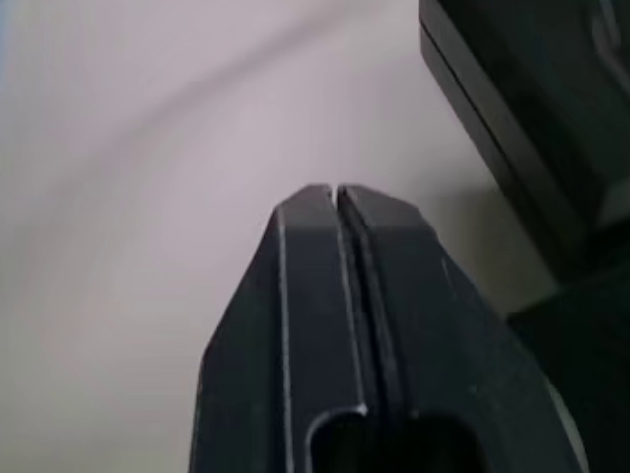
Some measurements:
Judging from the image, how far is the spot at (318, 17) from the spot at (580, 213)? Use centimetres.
10
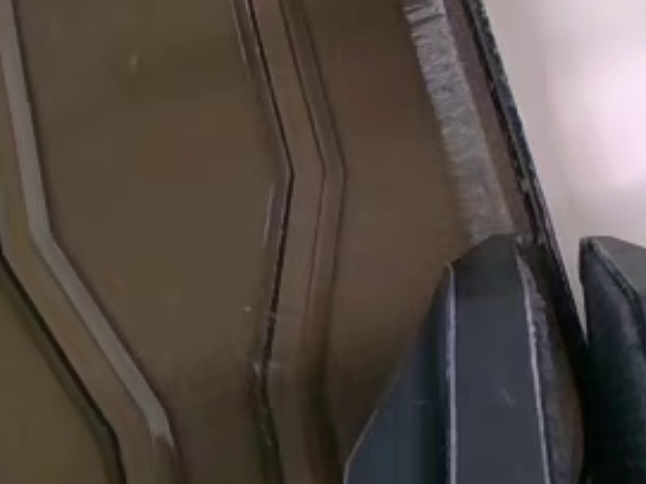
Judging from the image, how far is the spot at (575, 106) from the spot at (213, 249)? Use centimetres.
5
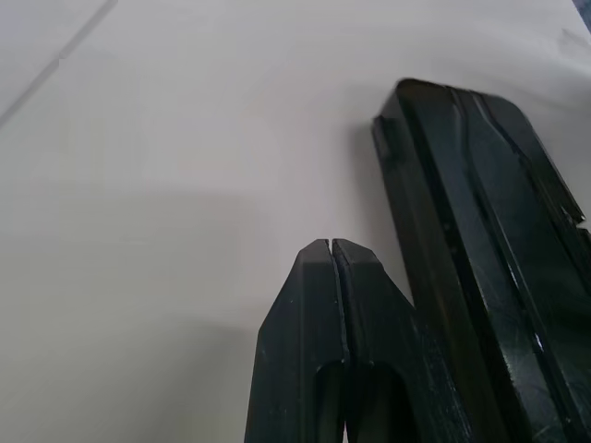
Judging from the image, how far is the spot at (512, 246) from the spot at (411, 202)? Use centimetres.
4
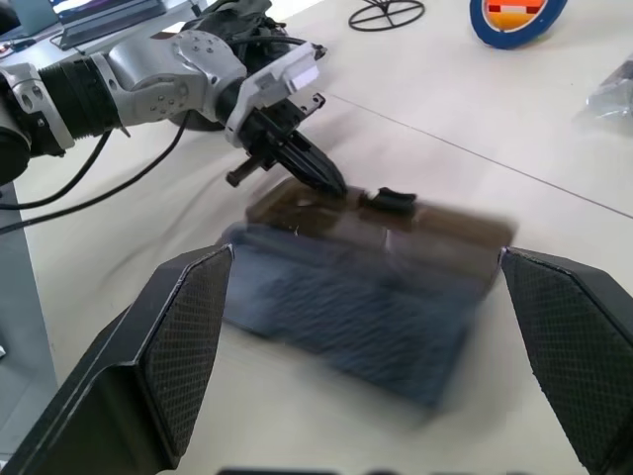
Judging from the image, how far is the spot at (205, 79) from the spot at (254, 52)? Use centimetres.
19
